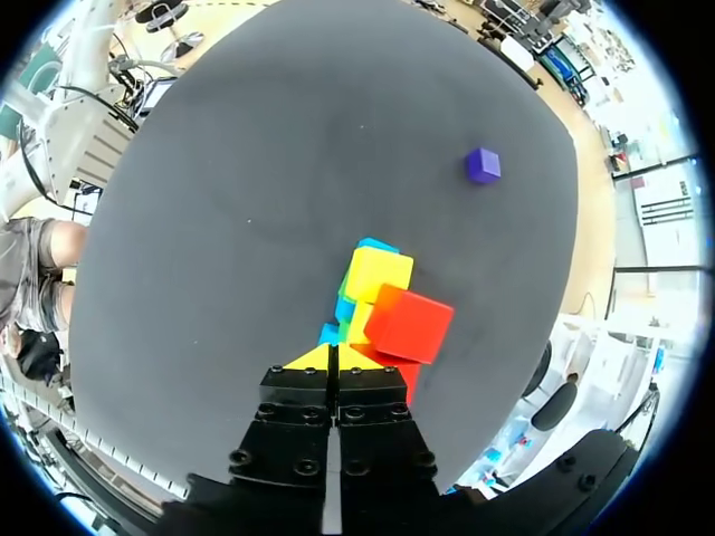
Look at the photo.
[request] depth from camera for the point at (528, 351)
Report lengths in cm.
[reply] 23.8
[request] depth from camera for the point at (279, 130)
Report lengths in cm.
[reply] 20.7
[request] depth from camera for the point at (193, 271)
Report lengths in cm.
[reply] 19.5
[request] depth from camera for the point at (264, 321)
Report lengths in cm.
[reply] 20.2
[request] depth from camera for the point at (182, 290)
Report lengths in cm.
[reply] 19.2
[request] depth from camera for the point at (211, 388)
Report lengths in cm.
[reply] 19.3
